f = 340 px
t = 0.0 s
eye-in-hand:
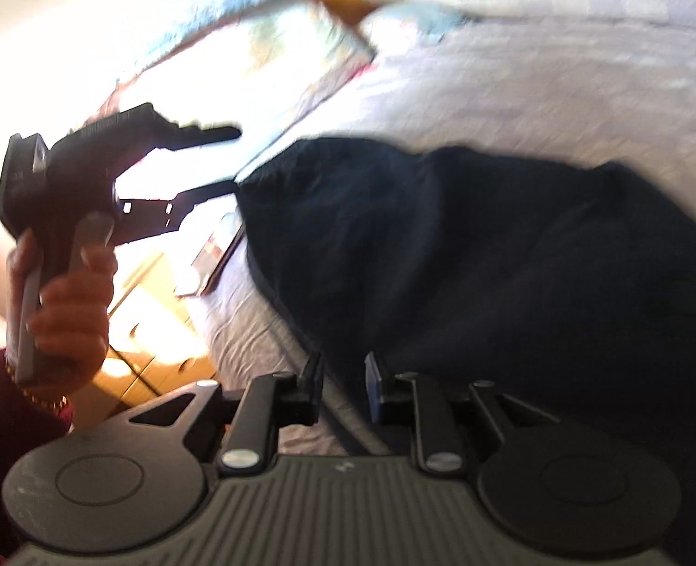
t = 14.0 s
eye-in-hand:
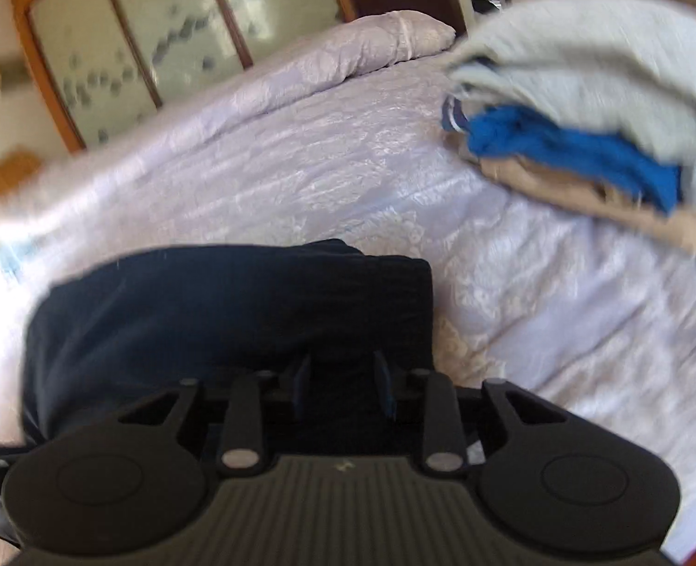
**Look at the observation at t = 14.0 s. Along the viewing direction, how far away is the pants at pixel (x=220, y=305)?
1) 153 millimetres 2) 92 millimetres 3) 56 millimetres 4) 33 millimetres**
1

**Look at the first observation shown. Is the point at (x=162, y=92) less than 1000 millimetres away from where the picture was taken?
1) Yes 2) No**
1

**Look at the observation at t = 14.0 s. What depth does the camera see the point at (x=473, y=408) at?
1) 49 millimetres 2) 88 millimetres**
2

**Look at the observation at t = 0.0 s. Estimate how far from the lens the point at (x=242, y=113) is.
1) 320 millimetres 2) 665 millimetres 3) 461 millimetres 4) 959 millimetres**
2

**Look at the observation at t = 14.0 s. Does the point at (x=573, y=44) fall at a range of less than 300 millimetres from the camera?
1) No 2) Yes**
2

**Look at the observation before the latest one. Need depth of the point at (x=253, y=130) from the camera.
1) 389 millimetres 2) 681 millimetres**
2

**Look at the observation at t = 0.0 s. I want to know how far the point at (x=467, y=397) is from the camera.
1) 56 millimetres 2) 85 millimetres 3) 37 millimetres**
2

